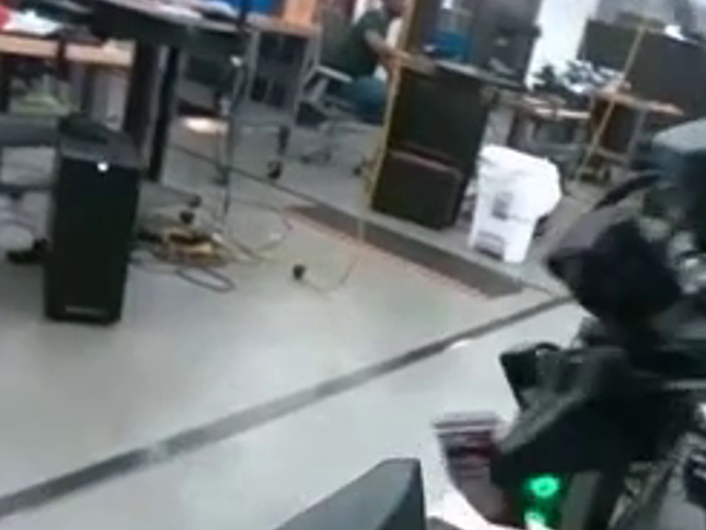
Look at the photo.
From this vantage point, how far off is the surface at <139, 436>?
276.5 centimeters.
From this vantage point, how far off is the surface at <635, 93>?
514.2 centimeters.
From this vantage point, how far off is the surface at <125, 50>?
412.5 centimeters.
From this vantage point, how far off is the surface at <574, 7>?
523.1 centimeters.
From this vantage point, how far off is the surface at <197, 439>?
280.5 centimeters.
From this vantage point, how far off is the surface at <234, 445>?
280.9 centimeters.
